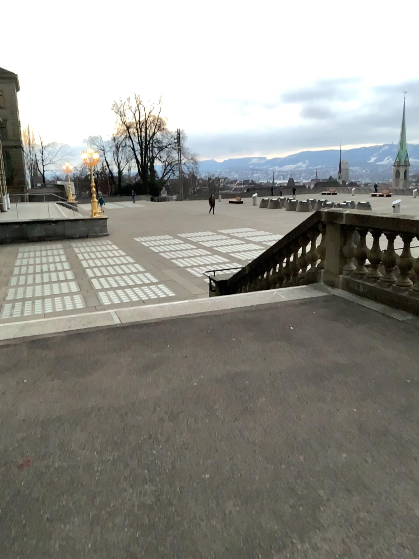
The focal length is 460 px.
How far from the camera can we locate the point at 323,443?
278cm

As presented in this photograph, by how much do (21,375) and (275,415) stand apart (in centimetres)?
216

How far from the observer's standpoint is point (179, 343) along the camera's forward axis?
4617 millimetres

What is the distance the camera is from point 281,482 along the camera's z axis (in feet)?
7.95

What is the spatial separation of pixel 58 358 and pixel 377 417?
278 centimetres

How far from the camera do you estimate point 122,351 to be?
4.41 m

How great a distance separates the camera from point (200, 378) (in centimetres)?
378

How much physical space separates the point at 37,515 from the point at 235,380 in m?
1.83

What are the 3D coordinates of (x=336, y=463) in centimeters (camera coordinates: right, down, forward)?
(71, 106, 258)

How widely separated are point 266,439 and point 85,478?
1078 millimetres

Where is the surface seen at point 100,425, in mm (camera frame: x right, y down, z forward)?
(-717, 1010, 3070)

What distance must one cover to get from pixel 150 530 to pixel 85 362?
2.23m

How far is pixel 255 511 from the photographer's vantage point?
222 cm

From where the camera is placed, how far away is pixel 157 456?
8.85 ft

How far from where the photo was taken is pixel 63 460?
2.69m

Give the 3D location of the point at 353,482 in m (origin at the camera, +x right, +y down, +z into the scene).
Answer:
(0.75, 1.09, 2.41)

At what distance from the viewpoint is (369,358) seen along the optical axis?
13.3 feet
